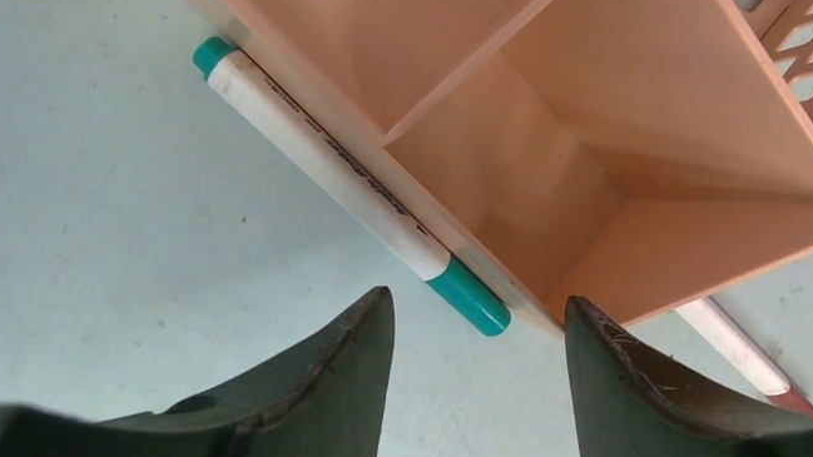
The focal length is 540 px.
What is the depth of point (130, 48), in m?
0.14
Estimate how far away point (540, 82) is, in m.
0.18
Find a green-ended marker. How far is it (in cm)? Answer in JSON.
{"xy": [237, 78], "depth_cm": 14.5}
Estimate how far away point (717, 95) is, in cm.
12.6
